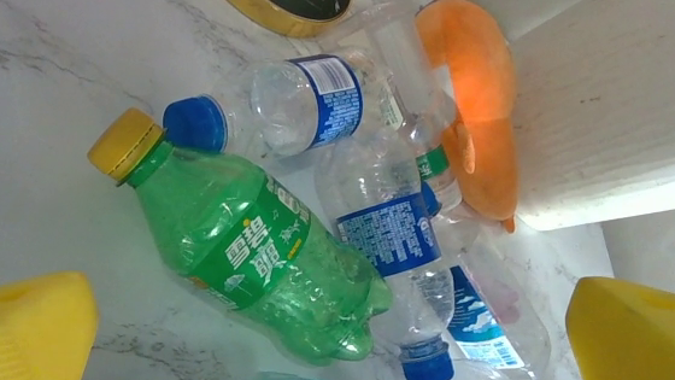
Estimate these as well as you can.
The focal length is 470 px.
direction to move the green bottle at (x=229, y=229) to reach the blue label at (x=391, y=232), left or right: right
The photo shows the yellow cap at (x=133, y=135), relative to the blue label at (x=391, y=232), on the left.
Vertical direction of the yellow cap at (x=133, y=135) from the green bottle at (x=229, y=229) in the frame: up
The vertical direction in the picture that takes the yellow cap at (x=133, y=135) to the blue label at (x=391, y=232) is down.
